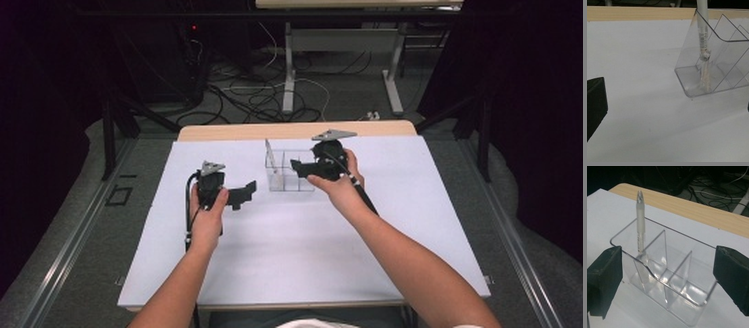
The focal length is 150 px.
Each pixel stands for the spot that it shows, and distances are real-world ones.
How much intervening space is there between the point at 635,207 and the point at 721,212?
0.227 m

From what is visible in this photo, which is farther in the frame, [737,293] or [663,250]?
[663,250]

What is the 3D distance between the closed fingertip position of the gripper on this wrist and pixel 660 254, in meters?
0.097

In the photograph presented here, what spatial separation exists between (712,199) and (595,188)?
1090mm

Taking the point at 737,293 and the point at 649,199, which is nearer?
the point at 737,293

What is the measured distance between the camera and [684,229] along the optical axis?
12.94 inches

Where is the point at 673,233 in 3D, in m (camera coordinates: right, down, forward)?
(0.006, -0.017, 0.187)

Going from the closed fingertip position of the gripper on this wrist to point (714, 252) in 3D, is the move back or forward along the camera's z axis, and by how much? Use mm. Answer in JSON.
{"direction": "forward", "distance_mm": 53}

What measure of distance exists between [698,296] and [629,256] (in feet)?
0.429

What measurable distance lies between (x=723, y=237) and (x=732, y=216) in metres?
0.104

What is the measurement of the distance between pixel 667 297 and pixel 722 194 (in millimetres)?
1591

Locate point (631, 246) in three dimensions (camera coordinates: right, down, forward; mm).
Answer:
(-52, 0, 202)

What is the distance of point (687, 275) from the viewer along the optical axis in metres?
0.223

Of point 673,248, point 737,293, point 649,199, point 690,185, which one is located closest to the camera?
point 737,293

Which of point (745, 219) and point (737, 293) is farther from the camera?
point (745, 219)

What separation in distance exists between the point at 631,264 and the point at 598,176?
1.227 metres

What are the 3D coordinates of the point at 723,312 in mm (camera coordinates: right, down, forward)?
(77, 93, 215)

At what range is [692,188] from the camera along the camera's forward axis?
1.628 meters

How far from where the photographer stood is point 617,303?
0.226 m

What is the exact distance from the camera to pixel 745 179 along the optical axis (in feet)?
5.652

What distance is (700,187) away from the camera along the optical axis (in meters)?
1.658

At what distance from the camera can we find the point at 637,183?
1.345 metres

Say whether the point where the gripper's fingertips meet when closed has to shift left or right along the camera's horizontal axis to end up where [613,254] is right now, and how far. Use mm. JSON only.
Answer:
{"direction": "left", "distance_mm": 29}

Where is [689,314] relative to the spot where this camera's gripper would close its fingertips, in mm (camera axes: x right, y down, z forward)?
(25, 68, 53)

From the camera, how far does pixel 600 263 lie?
2.78 inches

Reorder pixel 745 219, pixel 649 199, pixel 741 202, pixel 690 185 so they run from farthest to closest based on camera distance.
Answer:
pixel 690 185
pixel 741 202
pixel 649 199
pixel 745 219

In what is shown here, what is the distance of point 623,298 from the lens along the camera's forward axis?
0.757ft
